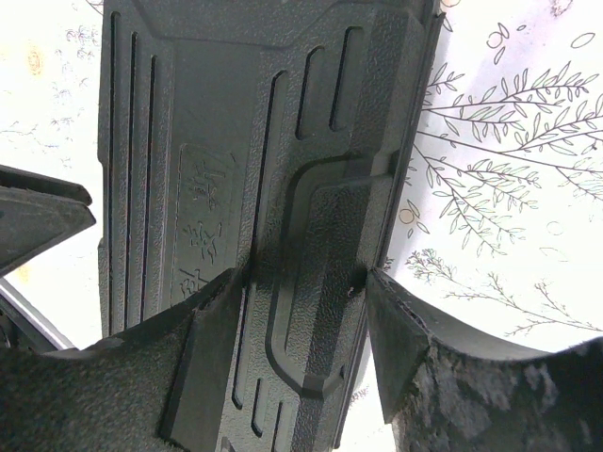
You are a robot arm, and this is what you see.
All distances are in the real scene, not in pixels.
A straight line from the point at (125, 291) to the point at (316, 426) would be 11.3 centimeters long.
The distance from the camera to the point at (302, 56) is 11.9 centimeters.
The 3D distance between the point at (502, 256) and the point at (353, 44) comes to 11.4 centimeters.
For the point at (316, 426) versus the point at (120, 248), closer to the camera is the point at (316, 426).
